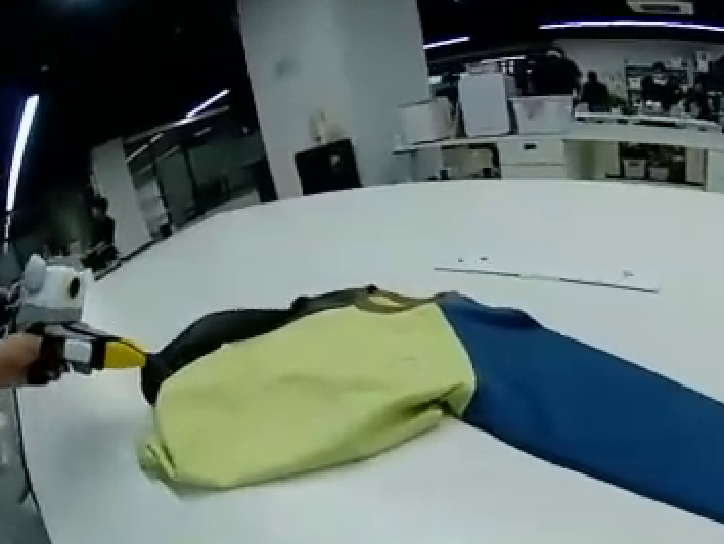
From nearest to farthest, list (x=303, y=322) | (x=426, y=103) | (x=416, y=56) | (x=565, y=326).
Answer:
(x=565, y=326), (x=303, y=322), (x=426, y=103), (x=416, y=56)

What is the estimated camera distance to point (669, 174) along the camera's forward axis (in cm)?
370.3

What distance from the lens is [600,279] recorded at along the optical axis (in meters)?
0.455

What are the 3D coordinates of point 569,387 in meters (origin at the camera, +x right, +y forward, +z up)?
(0.157, 0.292, -0.085)

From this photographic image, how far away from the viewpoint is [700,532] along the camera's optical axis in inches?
5.70

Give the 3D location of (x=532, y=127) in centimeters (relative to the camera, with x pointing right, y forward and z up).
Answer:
(89.7, 221.3, 85.1)

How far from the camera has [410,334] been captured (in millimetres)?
399

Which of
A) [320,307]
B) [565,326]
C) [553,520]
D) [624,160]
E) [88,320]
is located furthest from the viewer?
[624,160]

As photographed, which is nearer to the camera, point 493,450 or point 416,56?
point 493,450

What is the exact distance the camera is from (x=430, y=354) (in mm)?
361

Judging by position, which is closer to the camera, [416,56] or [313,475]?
[313,475]

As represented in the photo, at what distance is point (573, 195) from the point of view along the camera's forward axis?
2.654ft

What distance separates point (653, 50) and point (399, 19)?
11.971 feet

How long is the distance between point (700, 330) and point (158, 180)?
20.261ft

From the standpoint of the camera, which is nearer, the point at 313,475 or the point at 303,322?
the point at 313,475

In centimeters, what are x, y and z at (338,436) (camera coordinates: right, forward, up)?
(-1.9, 29.4, -11.6)

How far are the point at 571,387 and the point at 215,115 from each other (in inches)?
216.73

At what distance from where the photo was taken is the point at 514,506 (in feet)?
0.697

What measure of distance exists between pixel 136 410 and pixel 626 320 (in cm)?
56.1

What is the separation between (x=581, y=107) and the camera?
4784mm

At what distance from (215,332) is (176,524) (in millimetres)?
250

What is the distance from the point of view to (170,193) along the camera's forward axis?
5.462 meters

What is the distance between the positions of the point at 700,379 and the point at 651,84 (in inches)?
231.48
